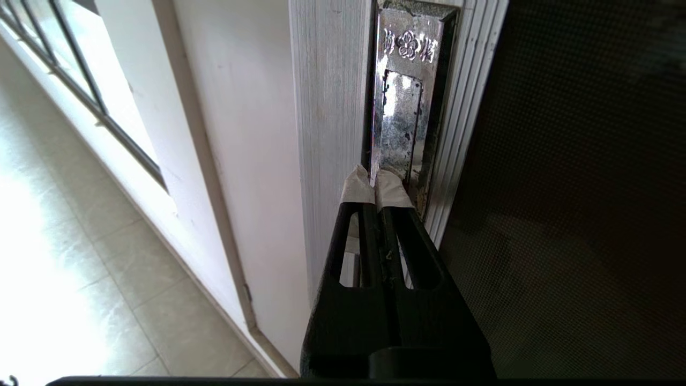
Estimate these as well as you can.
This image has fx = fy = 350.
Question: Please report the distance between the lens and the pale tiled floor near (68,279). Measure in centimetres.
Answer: 183.3 centimetres

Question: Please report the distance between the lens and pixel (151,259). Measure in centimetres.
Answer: 189.2 centimetres

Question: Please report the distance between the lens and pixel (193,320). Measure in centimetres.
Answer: 159.6 centimetres

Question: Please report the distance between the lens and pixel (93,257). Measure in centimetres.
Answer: 192.8 centimetres

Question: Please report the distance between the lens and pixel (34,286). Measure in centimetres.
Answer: 181.5 centimetres

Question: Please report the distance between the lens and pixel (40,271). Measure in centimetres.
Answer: 188.1 centimetres

